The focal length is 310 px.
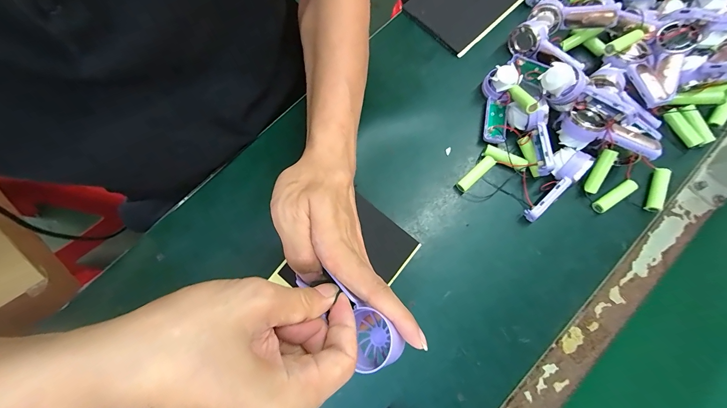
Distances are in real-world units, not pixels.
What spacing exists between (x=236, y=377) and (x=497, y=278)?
0.282m

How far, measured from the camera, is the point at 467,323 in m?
0.327

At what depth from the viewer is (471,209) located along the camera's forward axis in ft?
1.175

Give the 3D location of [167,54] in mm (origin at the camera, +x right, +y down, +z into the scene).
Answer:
(-155, -119, 244)

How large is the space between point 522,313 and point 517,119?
219mm

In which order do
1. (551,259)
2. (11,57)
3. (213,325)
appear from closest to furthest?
(213,325) → (11,57) → (551,259)

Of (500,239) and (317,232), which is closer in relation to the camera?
(317,232)

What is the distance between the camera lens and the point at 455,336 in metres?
0.325

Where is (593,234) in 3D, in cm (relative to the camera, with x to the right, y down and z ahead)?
(26.2, 3.5, 35.2)

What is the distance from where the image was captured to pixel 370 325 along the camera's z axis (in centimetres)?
22.9

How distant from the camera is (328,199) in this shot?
0.752 feet

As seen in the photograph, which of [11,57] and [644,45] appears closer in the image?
[11,57]

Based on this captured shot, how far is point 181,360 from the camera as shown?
0.137 m

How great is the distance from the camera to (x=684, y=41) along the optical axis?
1.177ft

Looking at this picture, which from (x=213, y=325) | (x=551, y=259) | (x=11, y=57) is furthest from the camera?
(x=551, y=259)

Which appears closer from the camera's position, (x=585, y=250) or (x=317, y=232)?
(x=317, y=232)

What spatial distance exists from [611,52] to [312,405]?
46.6 cm

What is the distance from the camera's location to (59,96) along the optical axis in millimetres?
214

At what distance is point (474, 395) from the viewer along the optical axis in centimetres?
31.3

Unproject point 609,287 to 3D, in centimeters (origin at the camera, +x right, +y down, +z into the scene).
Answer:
(26.9, 9.1, 33.7)

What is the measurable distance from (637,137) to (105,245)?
4.410 feet

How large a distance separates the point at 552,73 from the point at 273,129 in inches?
12.23

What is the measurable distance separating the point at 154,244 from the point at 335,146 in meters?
0.247
